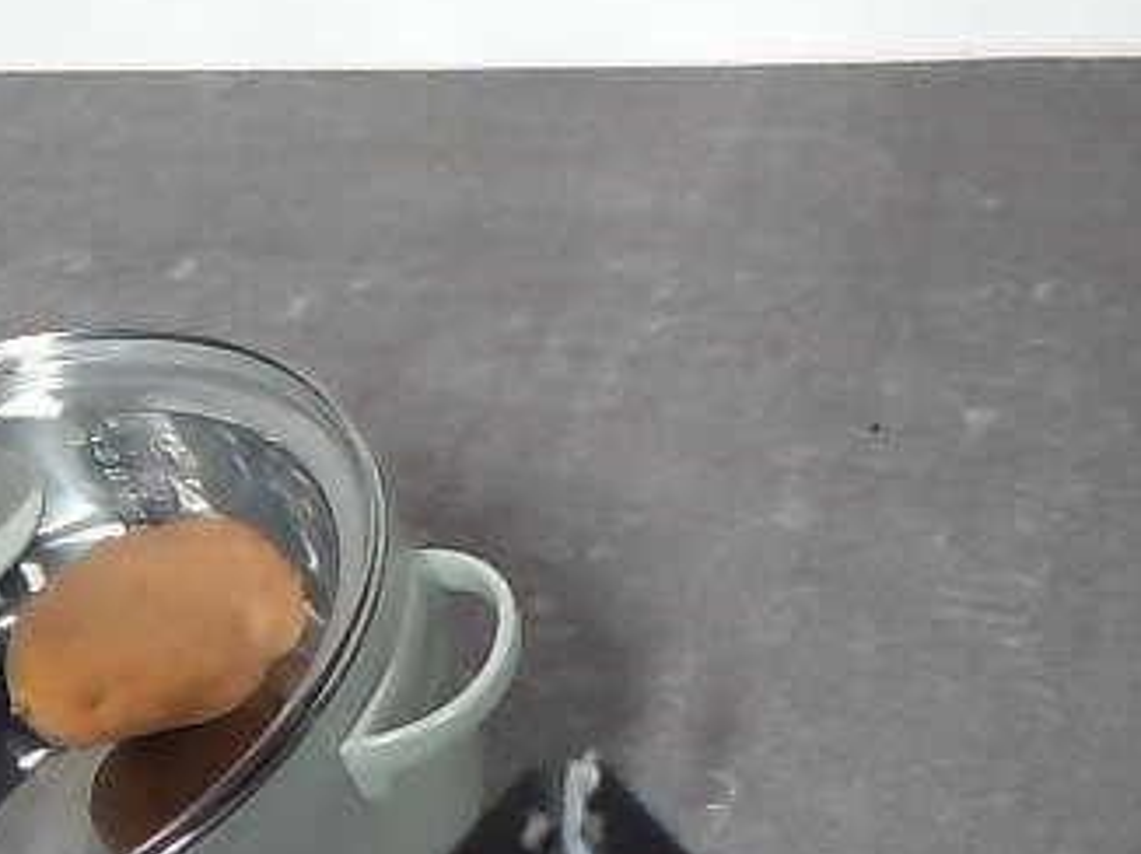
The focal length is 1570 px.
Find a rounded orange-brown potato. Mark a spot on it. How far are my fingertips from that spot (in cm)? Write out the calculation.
Where the fingertips would meet: at (565, 807), depth ≈ 13.4 cm
Rounded orange-brown potato: at (162, 628), depth ≈ 46.5 cm
Forward = object depth - fingertip depth = 46.5 - 13.4 = 33.1 cm
Right of the fingertips ≈ -11.9 cm
Down from the fingertips ≈ 1.1 cm
Distance = sqrt(forward^2 + right^2 + down^2) = sqrt(33.1^2 + (-11.9)^2 + 1.1^2) = 35.2 cm
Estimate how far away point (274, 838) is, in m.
0.384
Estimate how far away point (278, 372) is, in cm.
48.5
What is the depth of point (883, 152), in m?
0.751
